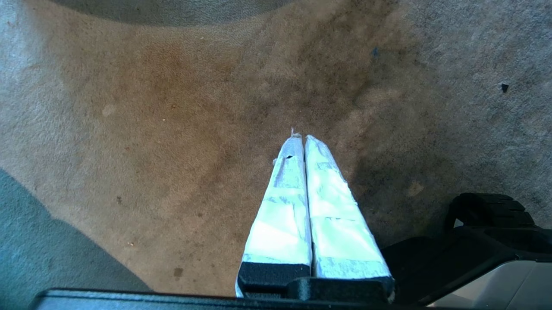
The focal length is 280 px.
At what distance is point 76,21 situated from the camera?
46.8cm

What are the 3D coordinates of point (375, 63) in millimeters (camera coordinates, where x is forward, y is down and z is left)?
(467, -163, -166)

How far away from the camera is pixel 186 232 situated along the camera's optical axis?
541mm

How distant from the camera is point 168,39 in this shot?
1.539ft

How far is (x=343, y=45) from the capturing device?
463 mm

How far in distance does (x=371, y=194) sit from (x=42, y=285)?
691 mm

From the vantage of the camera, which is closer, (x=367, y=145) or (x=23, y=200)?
(x=367, y=145)

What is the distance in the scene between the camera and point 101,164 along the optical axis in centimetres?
51.8

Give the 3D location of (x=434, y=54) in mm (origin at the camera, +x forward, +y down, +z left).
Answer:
(461, -176, -263)

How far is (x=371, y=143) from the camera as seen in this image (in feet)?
1.625

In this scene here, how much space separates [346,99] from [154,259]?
482mm

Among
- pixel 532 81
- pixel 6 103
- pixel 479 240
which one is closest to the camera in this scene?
pixel 479 240

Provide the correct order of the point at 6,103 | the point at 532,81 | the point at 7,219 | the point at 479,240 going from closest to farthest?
the point at 479,240, the point at 532,81, the point at 6,103, the point at 7,219

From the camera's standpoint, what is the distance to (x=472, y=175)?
50.2 cm

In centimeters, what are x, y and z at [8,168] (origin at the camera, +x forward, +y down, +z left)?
(52.6, 1.5, 50.9)

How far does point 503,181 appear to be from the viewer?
0.502 metres

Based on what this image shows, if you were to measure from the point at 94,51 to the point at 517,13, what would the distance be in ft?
2.310

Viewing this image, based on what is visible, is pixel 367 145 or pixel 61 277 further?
pixel 61 277

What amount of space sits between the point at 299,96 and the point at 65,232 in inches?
20.75

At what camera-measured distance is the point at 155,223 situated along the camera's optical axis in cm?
53.9

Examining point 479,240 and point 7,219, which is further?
point 7,219

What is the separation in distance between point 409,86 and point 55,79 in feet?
2.029

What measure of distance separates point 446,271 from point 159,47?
1.725 ft
